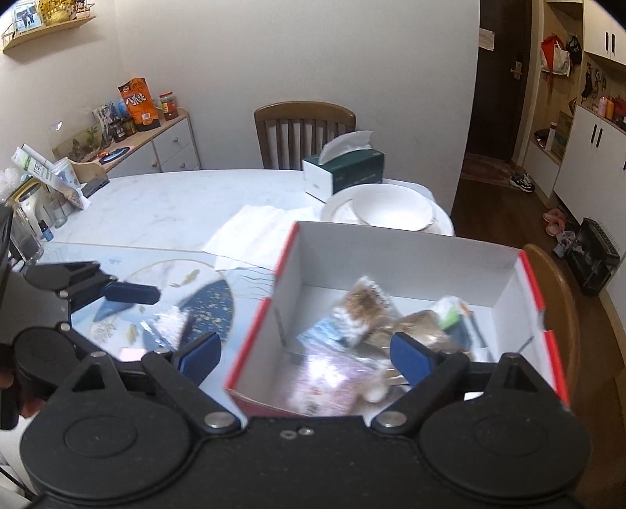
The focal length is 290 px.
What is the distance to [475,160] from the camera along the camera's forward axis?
2.358 m

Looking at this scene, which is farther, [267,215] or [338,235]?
[267,215]

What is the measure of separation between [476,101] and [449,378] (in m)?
2.967

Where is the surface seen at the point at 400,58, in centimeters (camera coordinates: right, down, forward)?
(36.3, -81.2, 87.5)

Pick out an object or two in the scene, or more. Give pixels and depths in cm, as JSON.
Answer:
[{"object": "wooden chair", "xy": [305, 129], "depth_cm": 116.9}, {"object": "green tissue box", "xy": [344, 168], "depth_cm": 49.8}, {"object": "bowl", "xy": [387, 211], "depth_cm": 40.4}]

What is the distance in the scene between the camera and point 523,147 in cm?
209.5

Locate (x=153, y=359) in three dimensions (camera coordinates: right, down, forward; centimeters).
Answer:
(-4.8, 2.9, 7.9)

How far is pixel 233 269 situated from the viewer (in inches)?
17.04

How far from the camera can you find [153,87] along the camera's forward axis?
1093 mm

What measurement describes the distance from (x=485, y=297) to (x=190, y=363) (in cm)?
36.6

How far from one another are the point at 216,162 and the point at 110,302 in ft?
3.787

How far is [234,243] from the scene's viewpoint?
0.472m

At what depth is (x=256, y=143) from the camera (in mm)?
1266

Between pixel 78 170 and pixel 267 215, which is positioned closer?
pixel 267 215

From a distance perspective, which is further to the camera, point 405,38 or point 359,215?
point 405,38

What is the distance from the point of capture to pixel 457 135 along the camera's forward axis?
1.041 m

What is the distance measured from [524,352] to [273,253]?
14.60 inches

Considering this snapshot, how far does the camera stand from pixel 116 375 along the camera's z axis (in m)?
0.066
